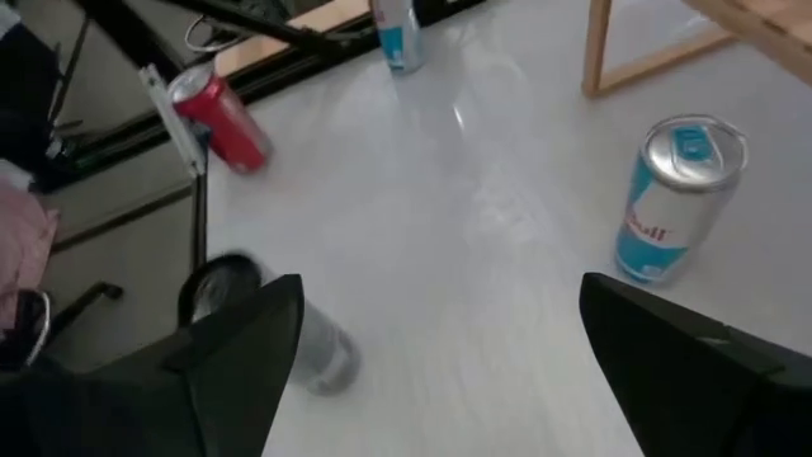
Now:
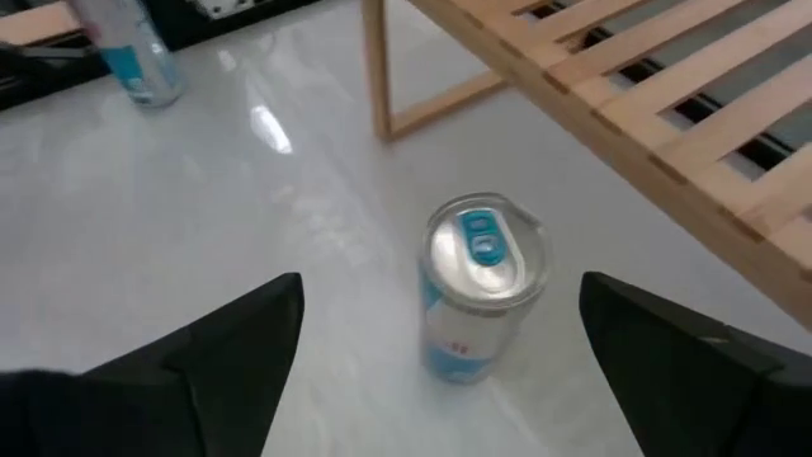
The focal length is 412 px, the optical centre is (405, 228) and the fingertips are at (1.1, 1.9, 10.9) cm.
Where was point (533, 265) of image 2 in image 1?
[733, 161]
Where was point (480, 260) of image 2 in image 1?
[689, 157]
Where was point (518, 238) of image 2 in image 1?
[719, 144]
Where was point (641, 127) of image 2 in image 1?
out of view
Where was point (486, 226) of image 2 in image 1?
[695, 136]
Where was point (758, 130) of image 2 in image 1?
out of view
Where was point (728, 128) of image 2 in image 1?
out of view
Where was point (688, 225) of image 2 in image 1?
out of view
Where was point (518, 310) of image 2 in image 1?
[718, 193]
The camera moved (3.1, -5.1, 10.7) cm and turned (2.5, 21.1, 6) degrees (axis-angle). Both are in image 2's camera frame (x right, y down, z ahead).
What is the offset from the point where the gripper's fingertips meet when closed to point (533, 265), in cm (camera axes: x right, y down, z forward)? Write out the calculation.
Same point in image 1: (733, 161)
Lens distortion: small
With the camera's turn undone = (733, 161) rotated by (-2.5, -21.1, -6) degrees = (527, 169)
Shift in y = 169 - 265 = -96 px
Pixels from centre = 169 - 228 = -59 px
Depth = (focal length · move down - pixels from centre · move ahead) / shift = (412 · (-5.1) - (-59) · 10.7) / (-96) = (-2101.2 - (-631.3)) / (-96) = -1469.9 / (-96) = 15.3 cm
Right of the camera = (x - centre x) · depth / focal length = (533 - 405) · 15.3 / 412 = 4.8 cm
Down from the camera = (y - centre y) · depth / focal length = (265 - 228) · 15.3 / 412 = 1.4 cm
Offset = (right, down, depth) - fingertips = (4.8, 1.4, 15.3) - (1.1, 1.9, 10.9) = (3.7, -0.5, 4.4) cm
Is that point where the fingertips would close? no
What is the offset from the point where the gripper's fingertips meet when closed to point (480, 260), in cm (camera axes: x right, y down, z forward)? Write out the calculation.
Same point in image 1: (689, 157)
Lens distortion: small
With the camera's turn undone = (689, 157) rotated by (-2.5, -21.1, -6) degrees = (497, 167)
Shift in y = 167 - 260 = -93 px
Pixels from centre = 167 - 228 = -61 px
Depth = (focal length · move down - pixels from centre · move ahead) / shift = (412 · (-5.1) - (-61) · 10.7) / (-93) = (-2101.2 - (-652.7)) / (-93) = -1448.5 / (-93) = 15.6 cm
Right of the camera = (x - centre x) · depth / focal length = (480 - 405) · 15.6 / 412 = 2.8 cm
Down from the camera = (y - centre y) · depth / focal length = (260 - 228) · 15.6 / 412 = 1.2 cm
Offset = (right, down, depth) - fingertips = (2.8, 1.2, 15.6) - (1.1, 1.9, 10.9) = (1.7, -0.7, 4.7) cm
Is that point where the fingertips would close? no
